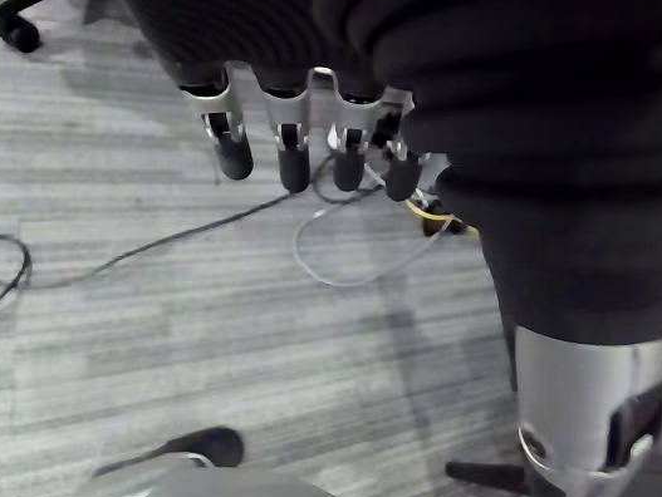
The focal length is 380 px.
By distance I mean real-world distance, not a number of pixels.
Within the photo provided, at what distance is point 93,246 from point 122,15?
1.754ft

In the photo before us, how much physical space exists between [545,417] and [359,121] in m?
0.118

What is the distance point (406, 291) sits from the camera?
754mm

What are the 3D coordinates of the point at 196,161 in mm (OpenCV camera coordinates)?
(-257, -165, 721)

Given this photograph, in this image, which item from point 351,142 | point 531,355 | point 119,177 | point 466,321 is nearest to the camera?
point 531,355

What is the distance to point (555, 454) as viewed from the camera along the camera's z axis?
70 mm

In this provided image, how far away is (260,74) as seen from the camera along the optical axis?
110mm

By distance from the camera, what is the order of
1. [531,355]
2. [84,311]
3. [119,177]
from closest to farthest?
1. [531,355]
2. [84,311]
3. [119,177]

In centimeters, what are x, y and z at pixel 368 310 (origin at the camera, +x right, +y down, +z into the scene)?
(7.2, 11.9, 70.7)

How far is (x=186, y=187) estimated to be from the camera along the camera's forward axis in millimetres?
690

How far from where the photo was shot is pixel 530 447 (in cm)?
7.3

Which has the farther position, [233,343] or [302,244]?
[302,244]

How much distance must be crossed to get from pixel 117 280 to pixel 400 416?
20.50 inches

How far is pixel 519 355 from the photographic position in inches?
2.62

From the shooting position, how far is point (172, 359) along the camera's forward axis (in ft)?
1.815

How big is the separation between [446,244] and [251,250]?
0.433m

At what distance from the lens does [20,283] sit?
0.527 metres

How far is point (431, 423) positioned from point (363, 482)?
163 mm

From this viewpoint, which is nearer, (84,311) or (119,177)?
(84,311)

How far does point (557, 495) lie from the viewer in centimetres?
7.7

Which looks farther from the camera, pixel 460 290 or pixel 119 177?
pixel 460 290

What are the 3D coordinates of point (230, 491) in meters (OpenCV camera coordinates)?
(-0.046, 0.112, 0.164)

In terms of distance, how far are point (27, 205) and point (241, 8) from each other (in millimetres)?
690
